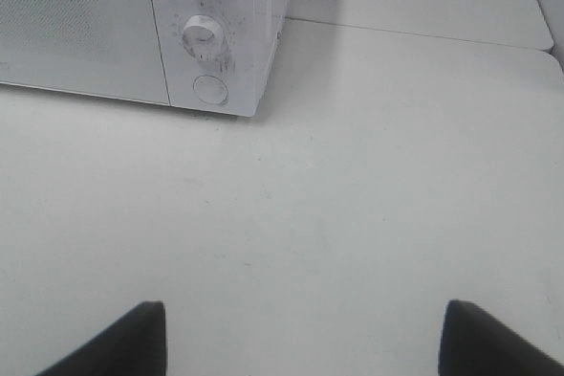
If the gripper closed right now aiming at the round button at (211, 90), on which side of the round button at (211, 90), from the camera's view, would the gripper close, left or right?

right

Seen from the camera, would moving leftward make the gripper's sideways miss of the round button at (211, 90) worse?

no

